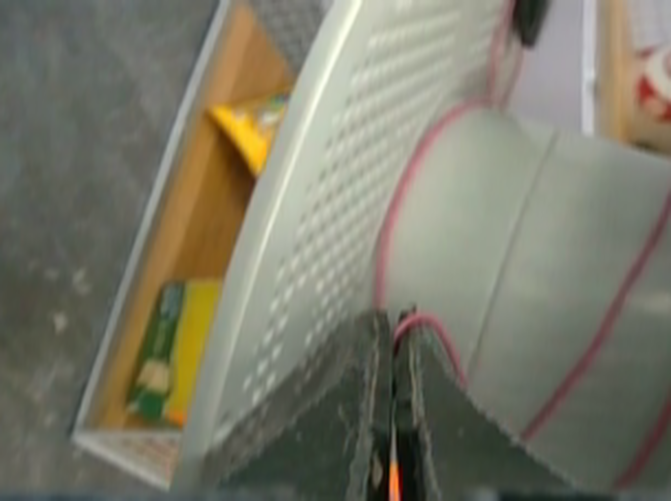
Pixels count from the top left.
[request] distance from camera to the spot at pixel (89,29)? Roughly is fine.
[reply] Roughly 45 centimetres.
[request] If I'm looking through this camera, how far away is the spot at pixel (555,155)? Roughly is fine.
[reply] Roughly 18 centimetres.
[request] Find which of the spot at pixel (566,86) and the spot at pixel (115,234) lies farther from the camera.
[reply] The spot at pixel (566,86).
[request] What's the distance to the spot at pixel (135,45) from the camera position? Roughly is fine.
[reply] Roughly 48 centimetres.
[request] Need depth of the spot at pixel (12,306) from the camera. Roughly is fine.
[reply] Roughly 40 centimetres.
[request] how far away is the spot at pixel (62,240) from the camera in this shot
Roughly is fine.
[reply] Roughly 43 centimetres.
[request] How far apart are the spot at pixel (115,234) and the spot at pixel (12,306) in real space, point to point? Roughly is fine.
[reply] Roughly 8 centimetres.
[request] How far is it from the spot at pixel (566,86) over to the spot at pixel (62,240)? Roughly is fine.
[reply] Roughly 42 centimetres.
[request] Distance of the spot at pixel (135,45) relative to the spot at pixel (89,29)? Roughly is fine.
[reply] Roughly 4 centimetres.
